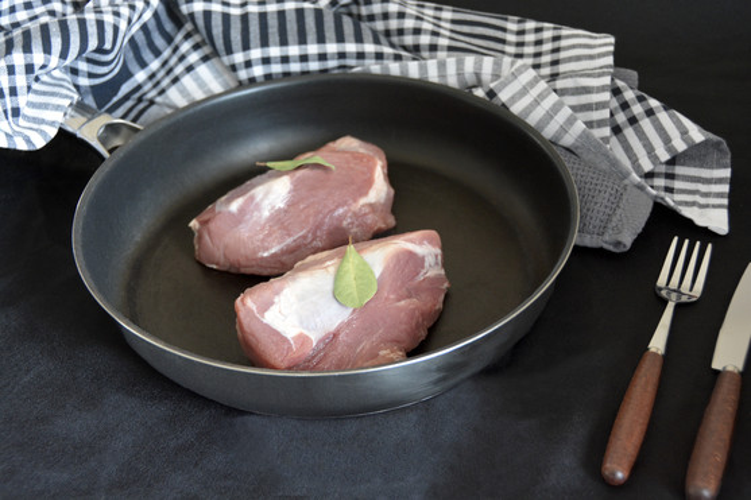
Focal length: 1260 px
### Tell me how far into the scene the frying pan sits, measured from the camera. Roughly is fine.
Close to 0.81m.

